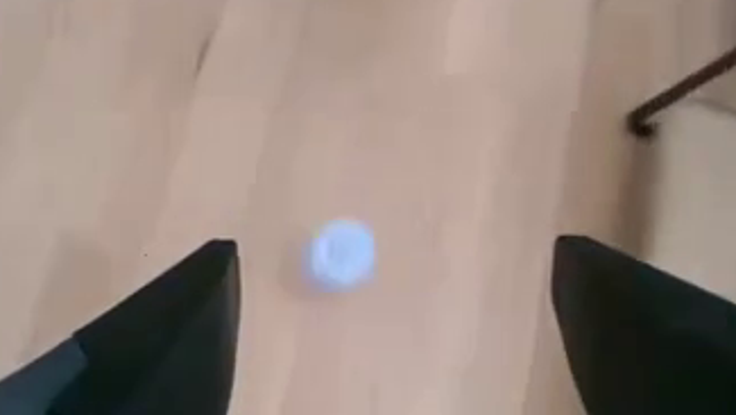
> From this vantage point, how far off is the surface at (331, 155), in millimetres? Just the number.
444
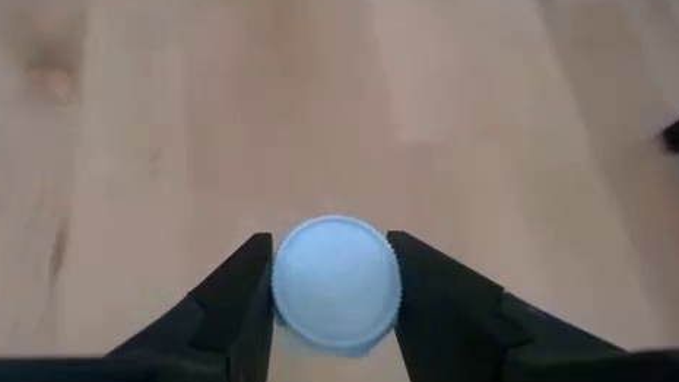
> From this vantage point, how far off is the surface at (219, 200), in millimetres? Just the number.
194
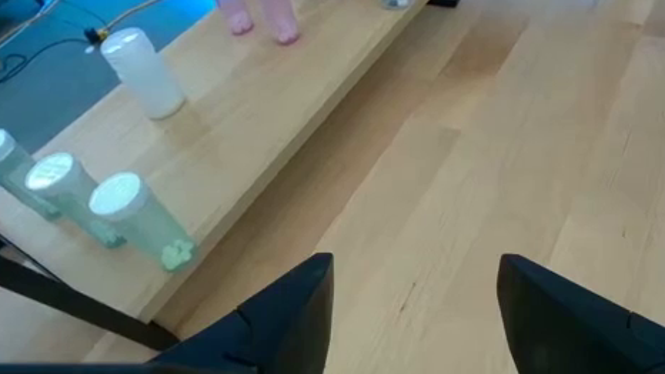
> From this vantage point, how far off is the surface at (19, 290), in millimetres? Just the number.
220
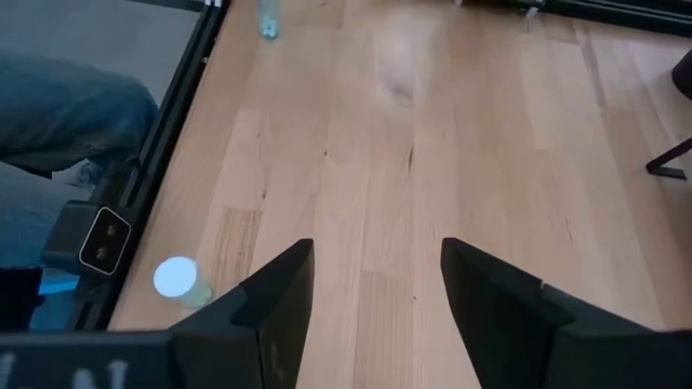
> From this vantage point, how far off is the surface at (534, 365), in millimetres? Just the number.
62
